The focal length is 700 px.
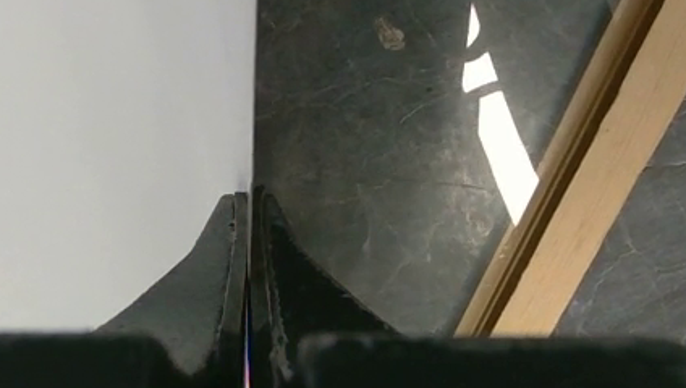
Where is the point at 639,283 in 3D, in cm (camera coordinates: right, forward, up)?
(8.6, 22.1, -2.6)

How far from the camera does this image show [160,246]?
0.227 metres

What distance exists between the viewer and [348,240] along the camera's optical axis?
22.2 cm

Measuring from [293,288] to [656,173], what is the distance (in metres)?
0.148

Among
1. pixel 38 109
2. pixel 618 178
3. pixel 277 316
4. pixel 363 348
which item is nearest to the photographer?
pixel 363 348

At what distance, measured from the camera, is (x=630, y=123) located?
0.598ft

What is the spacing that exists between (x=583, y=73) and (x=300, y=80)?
0.253 ft

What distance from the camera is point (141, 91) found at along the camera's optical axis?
20.4cm

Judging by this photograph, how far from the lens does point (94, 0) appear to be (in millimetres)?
192

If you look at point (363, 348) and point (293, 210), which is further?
point (293, 210)

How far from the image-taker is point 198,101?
20.5cm

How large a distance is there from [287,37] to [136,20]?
0.044 metres

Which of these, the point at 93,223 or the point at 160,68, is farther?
the point at 93,223

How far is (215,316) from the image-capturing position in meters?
0.083

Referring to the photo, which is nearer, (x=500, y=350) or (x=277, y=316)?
(x=500, y=350)

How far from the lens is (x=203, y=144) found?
0.211 meters

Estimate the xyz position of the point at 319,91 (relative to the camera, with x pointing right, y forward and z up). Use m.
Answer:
(-0.007, 0.202, 0.030)

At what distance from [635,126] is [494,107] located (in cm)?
3.6

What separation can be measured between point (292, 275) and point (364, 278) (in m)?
0.131

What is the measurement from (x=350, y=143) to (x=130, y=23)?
7.4 cm

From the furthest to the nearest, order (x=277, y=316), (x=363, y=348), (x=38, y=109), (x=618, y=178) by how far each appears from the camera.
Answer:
(x=38, y=109), (x=618, y=178), (x=277, y=316), (x=363, y=348)

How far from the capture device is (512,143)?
0.672 feet

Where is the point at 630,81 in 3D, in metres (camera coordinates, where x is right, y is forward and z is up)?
(0.070, 0.179, 0.028)
